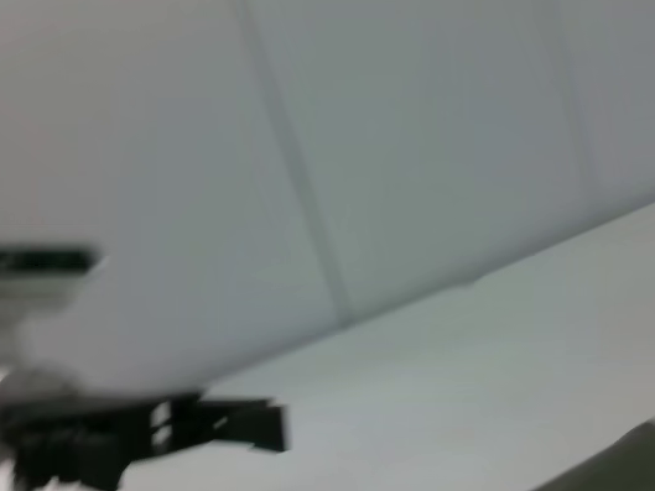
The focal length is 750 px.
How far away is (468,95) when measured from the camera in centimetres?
91.3

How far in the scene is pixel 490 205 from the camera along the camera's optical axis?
952 millimetres

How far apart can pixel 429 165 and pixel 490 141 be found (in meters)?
0.088

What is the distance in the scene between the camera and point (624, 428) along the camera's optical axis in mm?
505

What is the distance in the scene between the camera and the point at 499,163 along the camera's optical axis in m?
0.945

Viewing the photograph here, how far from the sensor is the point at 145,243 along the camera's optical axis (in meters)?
0.818

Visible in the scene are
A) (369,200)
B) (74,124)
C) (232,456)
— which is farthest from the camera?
(369,200)

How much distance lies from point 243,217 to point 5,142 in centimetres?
25.6

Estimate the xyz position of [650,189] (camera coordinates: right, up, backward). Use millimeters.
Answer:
(438, 76, -1029)

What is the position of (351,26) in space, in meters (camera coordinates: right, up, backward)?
(0.027, 0.248, -0.849)

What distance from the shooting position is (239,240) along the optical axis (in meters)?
0.853

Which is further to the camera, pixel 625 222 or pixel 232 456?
pixel 625 222

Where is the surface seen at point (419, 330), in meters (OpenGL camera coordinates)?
(0.096, -0.089, -0.784)

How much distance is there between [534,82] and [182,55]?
436 mm

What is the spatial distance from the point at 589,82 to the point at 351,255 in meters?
0.384

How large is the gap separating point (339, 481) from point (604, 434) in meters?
0.185

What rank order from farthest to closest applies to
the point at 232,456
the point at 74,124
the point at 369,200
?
1. the point at 369,200
2. the point at 74,124
3. the point at 232,456

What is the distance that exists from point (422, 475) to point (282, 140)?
444mm

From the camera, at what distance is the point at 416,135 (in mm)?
900

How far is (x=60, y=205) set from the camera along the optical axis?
783mm

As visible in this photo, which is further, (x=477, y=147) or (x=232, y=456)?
(x=477, y=147)

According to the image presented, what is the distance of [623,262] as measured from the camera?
2.645 feet

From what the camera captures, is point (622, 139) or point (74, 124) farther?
point (622, 139)
